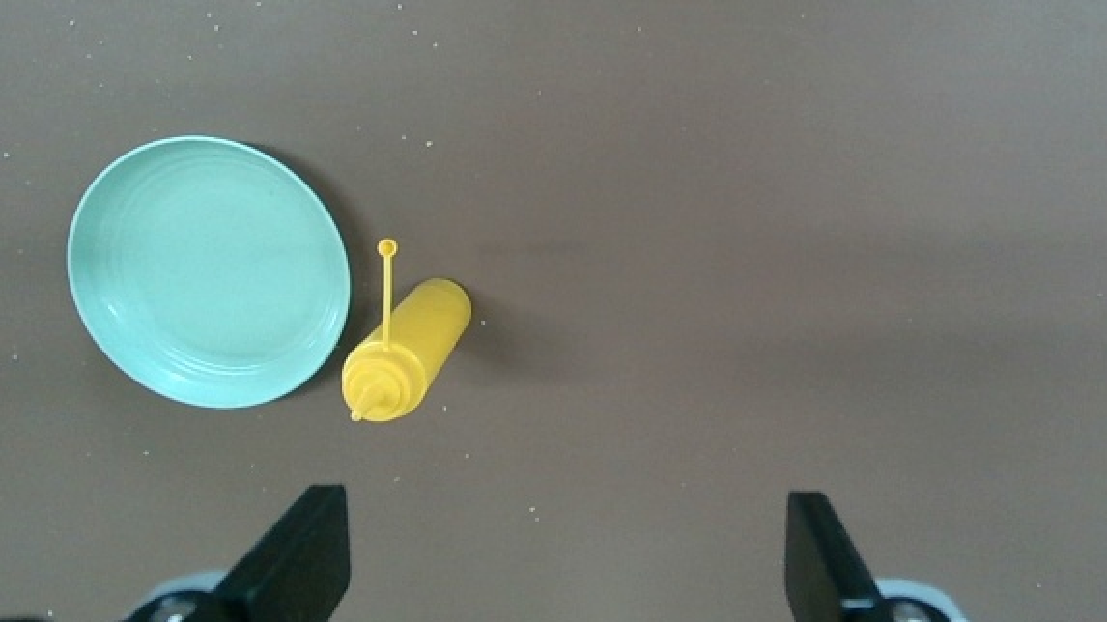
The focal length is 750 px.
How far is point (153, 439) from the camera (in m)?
0.575
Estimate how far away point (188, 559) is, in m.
0.596
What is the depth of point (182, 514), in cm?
58.9
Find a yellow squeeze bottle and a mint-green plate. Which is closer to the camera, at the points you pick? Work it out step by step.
Yellow squeeze bottle: pixel (393, 367), depth ~ 41.0 cm
Mint-green plate: pixel (207, 261), depth ~ 54.2 cm
Compare the depths: 41.0 < 54.2
Closer to the camera: yellow squeeze bottle
